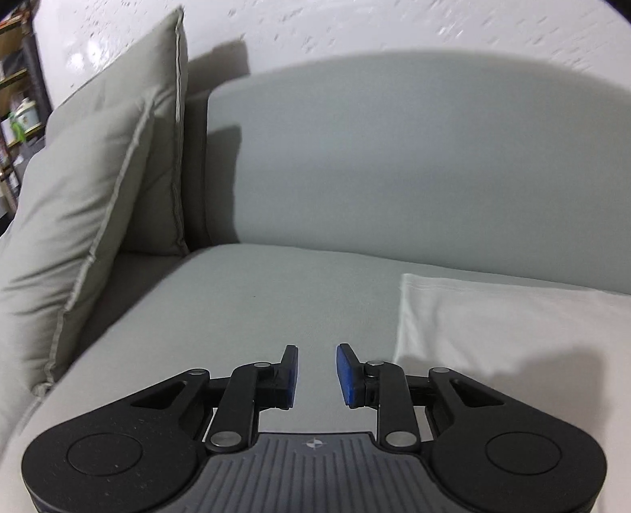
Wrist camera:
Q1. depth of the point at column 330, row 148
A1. 36.8 cm.

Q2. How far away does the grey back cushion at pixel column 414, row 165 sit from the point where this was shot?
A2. It's about 32.3 cm away.

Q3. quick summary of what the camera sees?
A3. An open black gripper with blue-tinted fingertips faces a grey sofa with pillows on the left and a white cloth on the right, against a white wall.

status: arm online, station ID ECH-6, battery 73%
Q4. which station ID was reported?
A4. ECH-6

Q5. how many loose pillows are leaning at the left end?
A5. There are two pillows at the left end.

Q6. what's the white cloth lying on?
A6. a grey sofa seat

